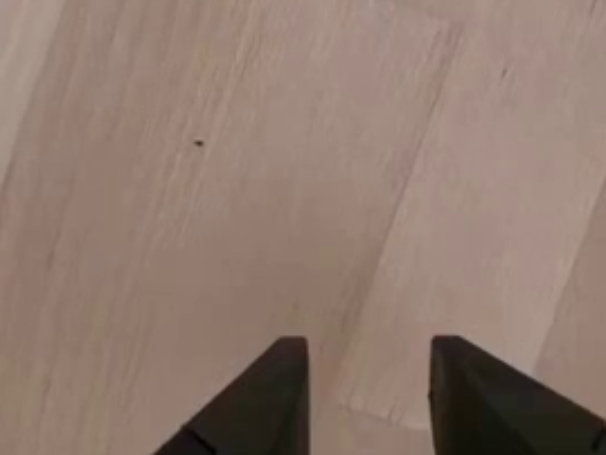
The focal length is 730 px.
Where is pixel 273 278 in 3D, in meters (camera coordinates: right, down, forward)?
(-0.007, 0.013, 0.183)

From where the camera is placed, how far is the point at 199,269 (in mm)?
182

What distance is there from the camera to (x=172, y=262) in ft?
0.597

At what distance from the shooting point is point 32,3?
0.181 m

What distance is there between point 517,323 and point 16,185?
0.130m

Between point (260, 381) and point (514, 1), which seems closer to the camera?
point (260, 381)

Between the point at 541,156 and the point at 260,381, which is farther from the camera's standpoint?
the point at 541,156

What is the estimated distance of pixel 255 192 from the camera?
183 mm

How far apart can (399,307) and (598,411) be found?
58 mm

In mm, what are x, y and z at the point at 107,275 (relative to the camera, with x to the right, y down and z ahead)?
(-49, 12, 182)

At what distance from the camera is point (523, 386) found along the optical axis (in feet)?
0.283

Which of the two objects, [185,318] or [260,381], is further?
[185,318]

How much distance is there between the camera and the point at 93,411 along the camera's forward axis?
18.1cm

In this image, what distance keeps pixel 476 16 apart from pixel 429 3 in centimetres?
1.2

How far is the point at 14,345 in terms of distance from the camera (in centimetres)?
18.1

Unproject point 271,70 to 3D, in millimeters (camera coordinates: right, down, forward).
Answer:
(-8, -39, 183)

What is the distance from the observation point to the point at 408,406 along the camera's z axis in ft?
0.602

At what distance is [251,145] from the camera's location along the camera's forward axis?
0.599 feet

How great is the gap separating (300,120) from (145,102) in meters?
0.039

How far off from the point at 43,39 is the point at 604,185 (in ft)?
0.475

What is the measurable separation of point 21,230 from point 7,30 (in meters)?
0.050
